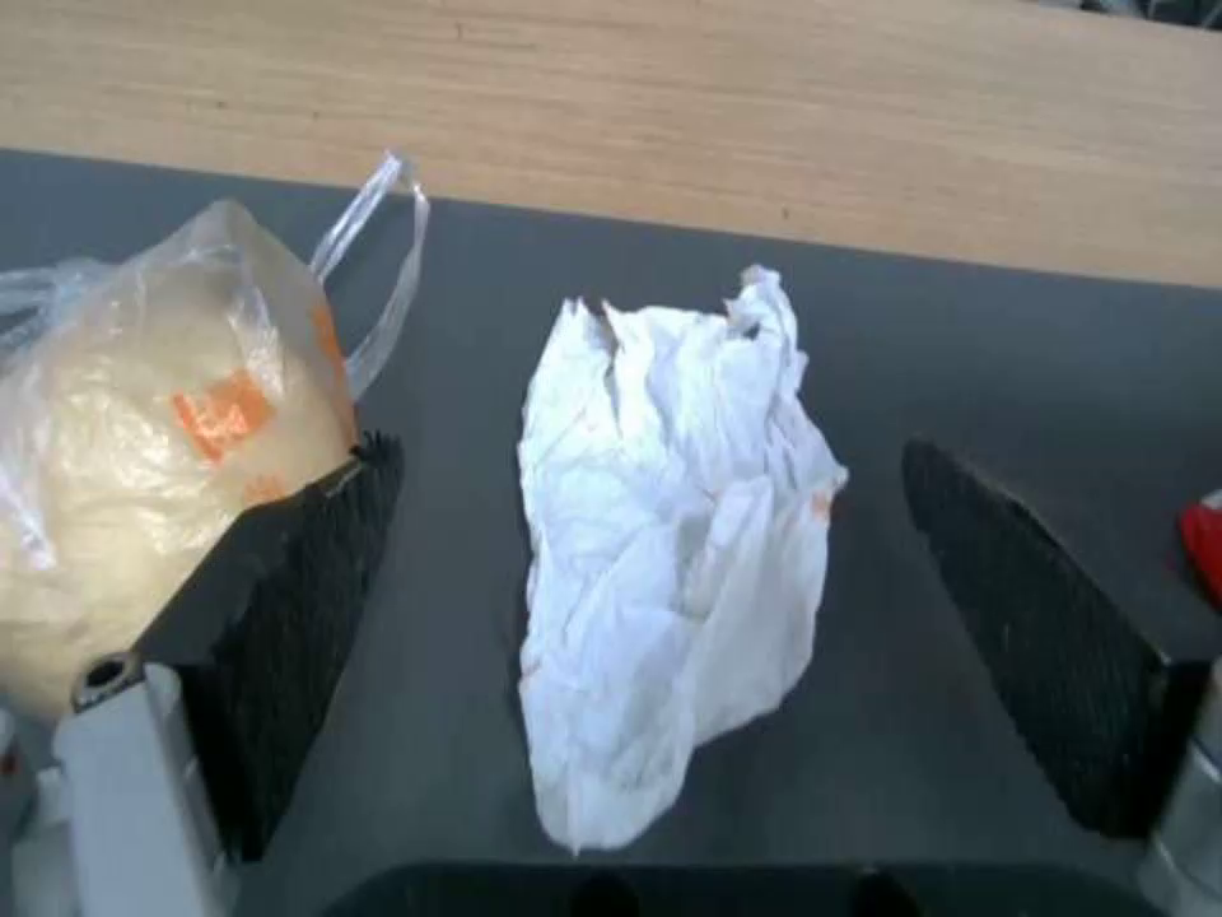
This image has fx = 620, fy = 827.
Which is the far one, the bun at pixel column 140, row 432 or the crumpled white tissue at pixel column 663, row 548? the crumpled white tissue
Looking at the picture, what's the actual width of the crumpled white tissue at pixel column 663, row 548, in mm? 76 millimeters
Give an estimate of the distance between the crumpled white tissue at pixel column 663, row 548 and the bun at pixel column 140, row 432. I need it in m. 0.108 meters
